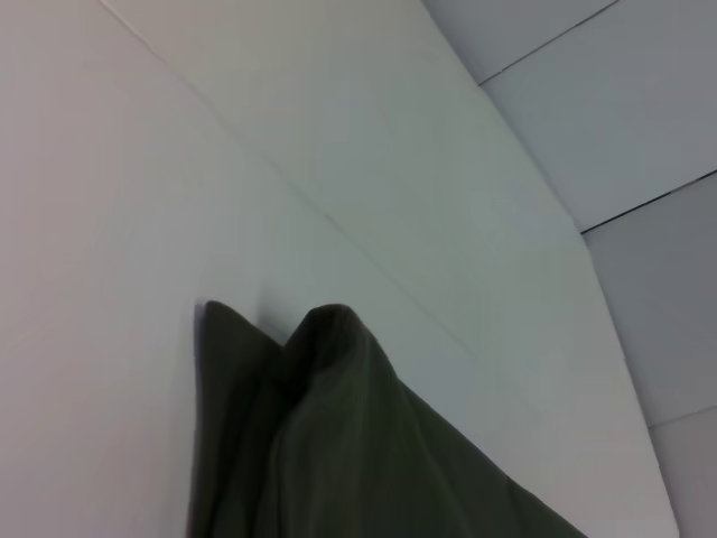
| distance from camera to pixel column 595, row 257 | 47.3 inches |
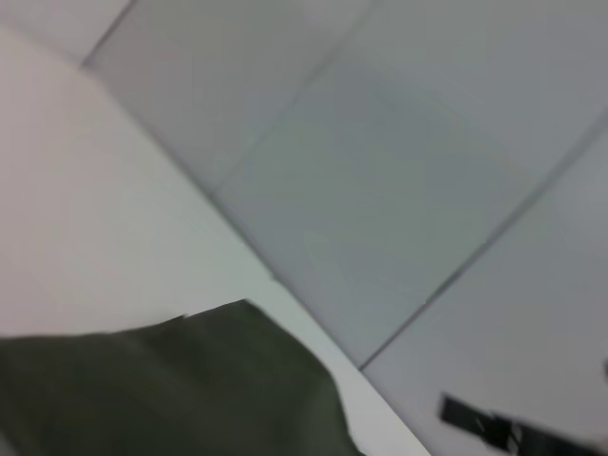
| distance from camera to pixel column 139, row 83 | 42.2 inches |
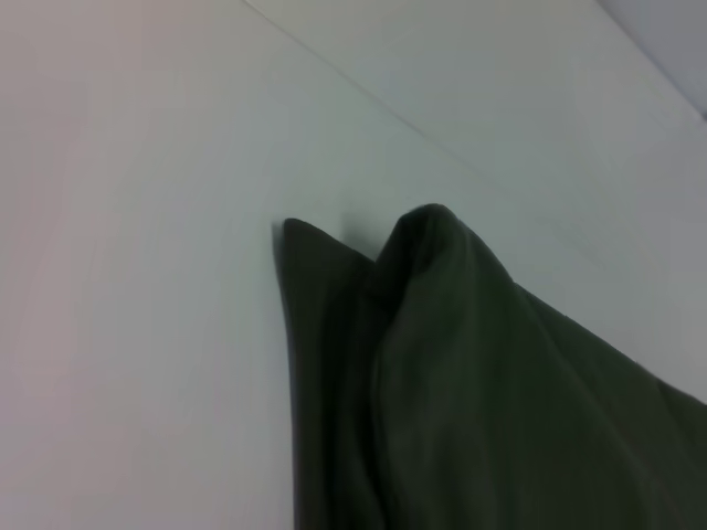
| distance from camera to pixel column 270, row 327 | 8.7 inches |
